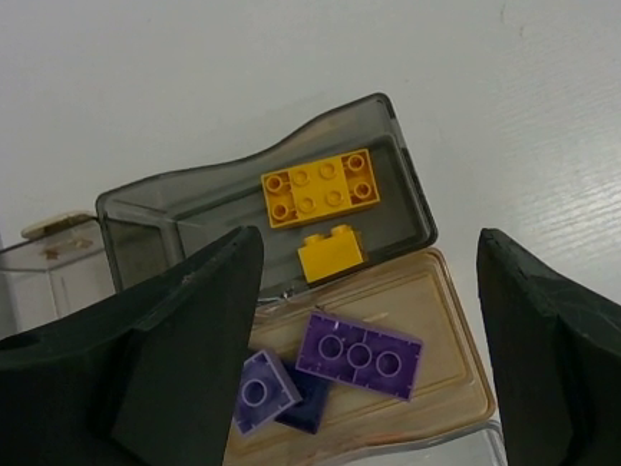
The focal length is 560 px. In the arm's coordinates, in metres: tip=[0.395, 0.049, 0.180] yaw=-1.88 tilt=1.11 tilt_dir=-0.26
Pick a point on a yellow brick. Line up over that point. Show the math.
Yellow brick: at (337, 253)
Going straight down, the gripper lands at: (413, 273)
Gap right in the image ≈ -0.038 m
Gap up in the image ≈ 0.009 m
Image right, in the arm's axes = (cos(yaw), sin(yaw)) = (cos(-1.88), sin(-1.88)) = (-0.304, -0.953)
Image up, in the arm's axes = (-sin(yaw), cos(yaw)) = (0.953, -0.304)
Move = gap right × image right + gap up × image up = -0.038 × (-0.304, -0.953) + 0.009 × (0.953, -0.304) = (0.020, 0.033) m
Goal = tip + move = (0.395, 0.049) + (0.020, 0.033) = (0.415, 0.082) m
Distance to move = √(0.020² + 0.033²) = 0.039 m
Lined up to begin with (within 0.02 m)? 0.039 ≥ 0.02, so no
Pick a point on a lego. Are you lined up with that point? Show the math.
Lego: at (334, 185)
Going straight down, the gripper lands at: (413, 273)
Gap right in the image ≈ -0.041 m
Gap up in the image ≈ 0.048 m
Image right, in the arm's axes = (cos(yaw), sin(yaw)) = (cos(-1.88), sin(-1.88)) = (-0.304, -0.953)
Image up, in the arm's axes = (-sin(yaw), cos(yaw)) = (0.953, -0.304)
Move = gap right × image right + gap up × image up = -0.041 × (-0.304, -0.953) + 0.048 × (0.953, -0.304) = (0.058, 0.024) m
Goal = tip + move = (0.395, 0.049) + (0.058, 0.024) = (0.453, 0.073) m
Distance to move = √(0.058² + 0.024²) = 0.063 m
Lined up (within 0.02 m)? 0.063 ≥ 0.02, so no
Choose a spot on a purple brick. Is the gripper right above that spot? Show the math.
Purple brick: at (267, 393)
Going straight down, the gripper lands at: (413, 273)
Gap right in the image ≈ -0.073 m
Gap up in the image ≈ -0.062 m
Image right, in the arm's axes = (cos(yaw), sin(yaw)) = (cos(-1.88), sin(-1.88)) = (-0.304, -0.953)
Image up, in the arm's axes = (-sin(yaw), cos(yaw)) = (0.953, -0.304)
Move = gap right × image right + gap up × image up = -0.073 × (-0.304, -0.953) + (-0.062) × (0.953, -0.304) = (-0.037, 0.088) m
Goal = tip + move = (0.395, 0.049) + (-0.037, 0.088) = (0.358, 0.137) m
Distance to move = √((-0.037)² + 0.088²) = 0.095 m
Lined up (within 0.02 m)? 0.095 ≥ 0.02, so no
